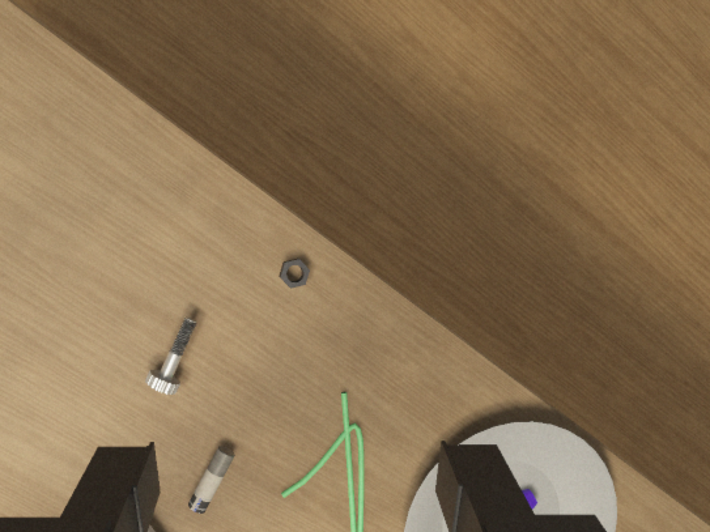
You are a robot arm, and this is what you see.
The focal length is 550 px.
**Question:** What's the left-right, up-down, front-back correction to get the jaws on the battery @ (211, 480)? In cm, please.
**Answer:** Left: 6.4 centimetres; down: 18.2 centimetres; forward: 21.1 centimetres

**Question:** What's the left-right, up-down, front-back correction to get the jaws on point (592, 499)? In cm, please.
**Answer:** Right: 24.9 centimetres; down: 23.6 centimetres; forward: 24.8 centimetres

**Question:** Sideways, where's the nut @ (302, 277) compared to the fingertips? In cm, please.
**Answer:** Right: 0.4 centimetres

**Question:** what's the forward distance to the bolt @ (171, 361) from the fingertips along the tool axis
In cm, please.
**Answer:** Approx. 22.8 centimetres

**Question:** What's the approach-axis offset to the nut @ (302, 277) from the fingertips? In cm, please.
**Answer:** Approx. 26.3 centimetres

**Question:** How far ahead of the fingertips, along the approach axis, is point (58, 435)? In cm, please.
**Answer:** Approx. 21.7 centimetres

